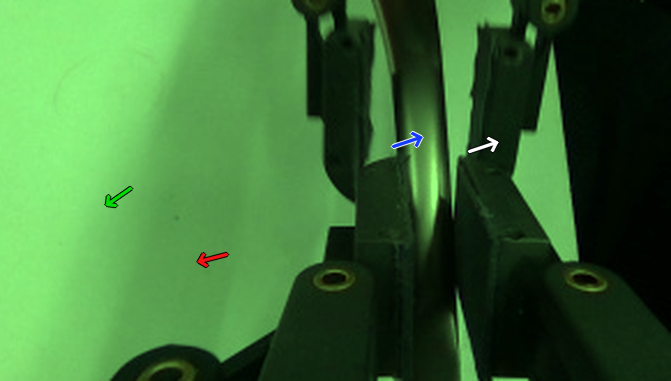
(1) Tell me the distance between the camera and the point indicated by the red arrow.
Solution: 16.3 cm
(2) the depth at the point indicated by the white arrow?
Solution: 10.6 cm
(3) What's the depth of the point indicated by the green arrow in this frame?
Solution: 17.4 cm
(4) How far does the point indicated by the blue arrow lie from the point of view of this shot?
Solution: 10.0 cm
